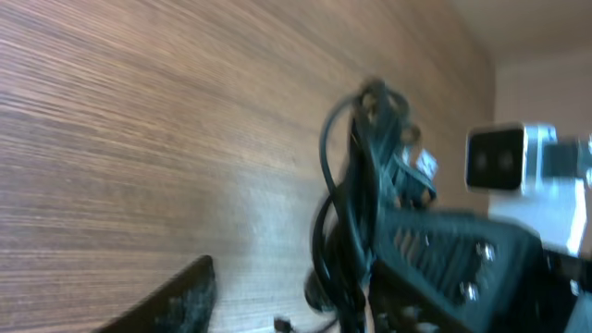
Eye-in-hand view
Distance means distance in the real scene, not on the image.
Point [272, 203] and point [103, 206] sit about 143mm from each other.
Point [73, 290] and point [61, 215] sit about 49mm from each other.
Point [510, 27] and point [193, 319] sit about 772mm from each other.
